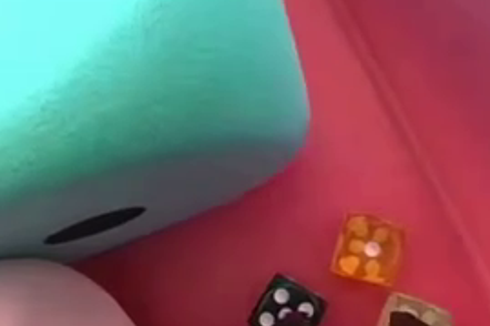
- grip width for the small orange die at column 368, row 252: 1.4cm
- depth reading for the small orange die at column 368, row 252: 13.4cm
